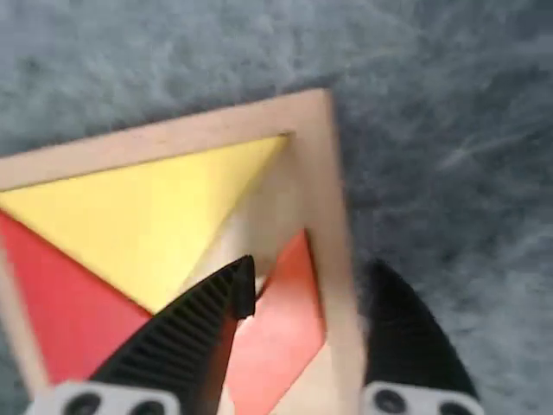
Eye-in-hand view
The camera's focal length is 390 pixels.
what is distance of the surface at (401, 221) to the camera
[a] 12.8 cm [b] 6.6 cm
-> [a] 12.8 cm
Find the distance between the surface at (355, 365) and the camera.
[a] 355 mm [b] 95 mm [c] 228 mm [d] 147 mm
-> [d] 147 mm
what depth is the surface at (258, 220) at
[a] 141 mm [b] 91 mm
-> [a] 141 mm
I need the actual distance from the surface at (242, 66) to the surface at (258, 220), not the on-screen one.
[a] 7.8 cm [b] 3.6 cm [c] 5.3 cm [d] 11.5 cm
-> [c] 5.3 cm
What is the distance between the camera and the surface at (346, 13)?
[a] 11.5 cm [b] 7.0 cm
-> [a] 11.5 cm
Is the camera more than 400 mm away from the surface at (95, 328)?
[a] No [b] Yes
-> [a] No
